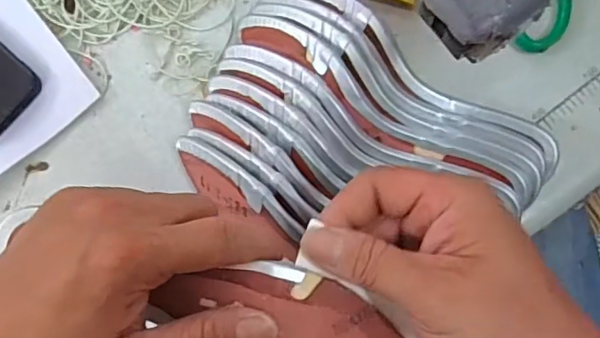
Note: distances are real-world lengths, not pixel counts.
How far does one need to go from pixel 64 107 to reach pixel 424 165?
29.4 centimetres

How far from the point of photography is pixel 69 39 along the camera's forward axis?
45.0 cm

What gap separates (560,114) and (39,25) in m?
0.423

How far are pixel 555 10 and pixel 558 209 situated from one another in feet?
0.496

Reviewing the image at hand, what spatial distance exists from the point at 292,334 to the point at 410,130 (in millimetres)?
185

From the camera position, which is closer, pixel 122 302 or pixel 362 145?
pixel 122 302

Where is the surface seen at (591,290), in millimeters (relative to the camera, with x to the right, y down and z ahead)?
(274, 115, 492)

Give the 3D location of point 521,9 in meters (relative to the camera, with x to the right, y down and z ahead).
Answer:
(0.100, -0.071, 0.249)

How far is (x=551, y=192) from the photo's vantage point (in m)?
0.413

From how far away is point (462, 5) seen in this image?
0.247 metres

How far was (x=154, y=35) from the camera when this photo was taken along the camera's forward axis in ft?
1.452

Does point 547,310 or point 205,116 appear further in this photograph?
point 205,116

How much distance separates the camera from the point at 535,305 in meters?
0.212

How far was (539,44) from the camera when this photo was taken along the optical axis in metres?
0.414

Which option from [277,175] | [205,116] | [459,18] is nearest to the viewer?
[459,18]

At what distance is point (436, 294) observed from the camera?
0.720 feet

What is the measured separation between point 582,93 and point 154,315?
0.352 meters

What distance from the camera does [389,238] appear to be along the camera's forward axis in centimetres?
26.7

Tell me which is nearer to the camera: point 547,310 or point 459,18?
point 547,310

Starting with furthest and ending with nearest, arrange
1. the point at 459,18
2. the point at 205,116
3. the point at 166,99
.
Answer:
the point at 166,99
the point at 205,116
the point at 459,18

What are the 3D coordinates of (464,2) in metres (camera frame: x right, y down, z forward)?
(0.074, -0.073, 0.247)

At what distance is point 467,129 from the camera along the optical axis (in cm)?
38.5

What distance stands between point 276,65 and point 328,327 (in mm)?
201
